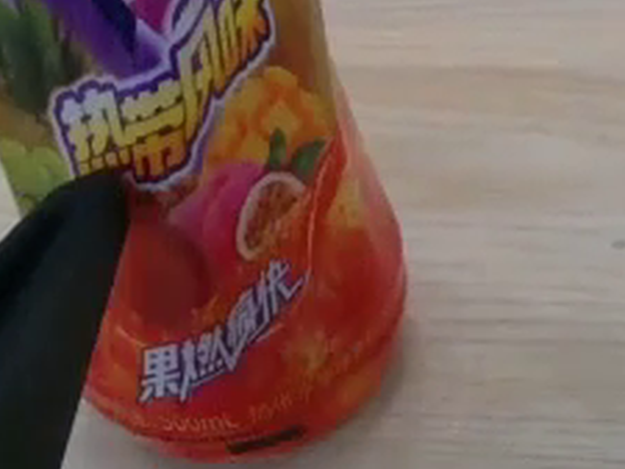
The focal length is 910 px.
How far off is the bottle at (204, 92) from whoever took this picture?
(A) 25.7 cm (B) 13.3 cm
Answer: B
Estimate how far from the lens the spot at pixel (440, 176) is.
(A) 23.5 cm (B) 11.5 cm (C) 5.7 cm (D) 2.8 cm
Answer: A
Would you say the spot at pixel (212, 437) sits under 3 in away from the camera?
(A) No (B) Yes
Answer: A
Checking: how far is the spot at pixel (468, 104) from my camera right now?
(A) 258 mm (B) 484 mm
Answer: A
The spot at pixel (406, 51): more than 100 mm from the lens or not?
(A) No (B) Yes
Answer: B
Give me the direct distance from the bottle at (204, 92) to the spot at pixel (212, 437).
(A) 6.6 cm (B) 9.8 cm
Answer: A
